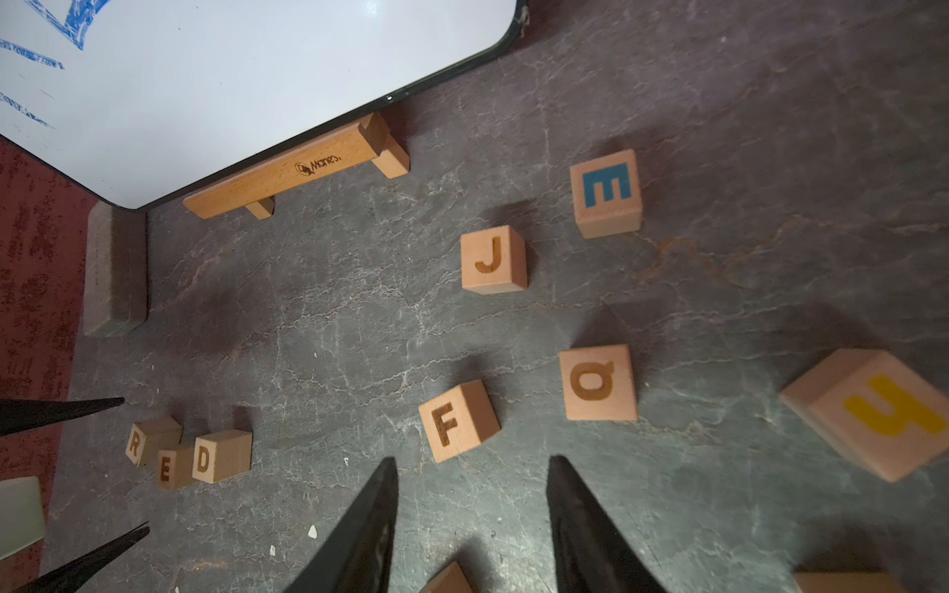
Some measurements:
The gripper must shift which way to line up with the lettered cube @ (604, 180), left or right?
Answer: right
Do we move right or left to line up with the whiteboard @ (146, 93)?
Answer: left
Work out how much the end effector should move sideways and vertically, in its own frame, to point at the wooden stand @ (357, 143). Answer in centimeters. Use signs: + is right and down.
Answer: (-6.8, -7.3)
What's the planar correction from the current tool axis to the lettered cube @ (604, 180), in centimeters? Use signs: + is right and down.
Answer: (6.3, -6.1)
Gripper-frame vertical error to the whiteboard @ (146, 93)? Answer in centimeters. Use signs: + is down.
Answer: -9.8
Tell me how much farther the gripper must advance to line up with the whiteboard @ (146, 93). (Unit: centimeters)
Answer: 18.2
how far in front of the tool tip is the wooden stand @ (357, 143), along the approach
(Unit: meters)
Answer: 0.149
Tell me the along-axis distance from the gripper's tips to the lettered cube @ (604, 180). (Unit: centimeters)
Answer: 10.0
